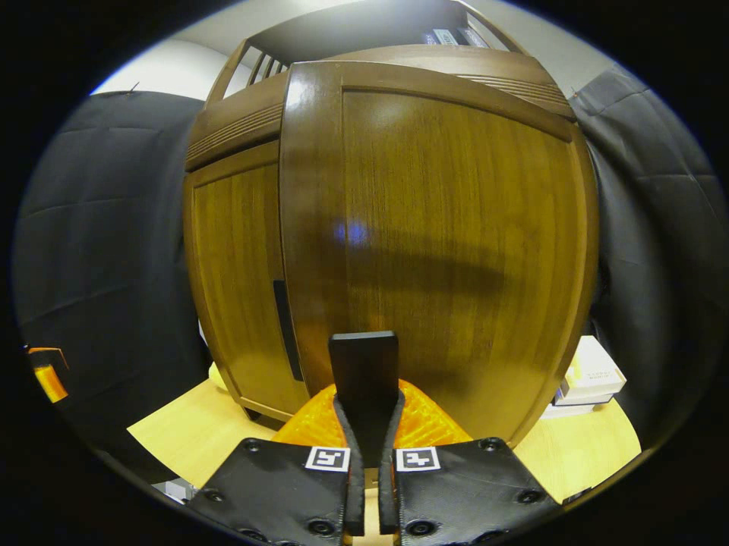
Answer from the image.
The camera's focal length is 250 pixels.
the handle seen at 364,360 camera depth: 104 millimeters
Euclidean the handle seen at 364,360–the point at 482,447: 67 millimeters
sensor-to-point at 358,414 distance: 92 millimeters
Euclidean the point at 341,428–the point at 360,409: 18 millimeters
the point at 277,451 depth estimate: 56 millimeters
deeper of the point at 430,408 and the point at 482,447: the point at 430,408
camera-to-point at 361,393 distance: 104 millimeters
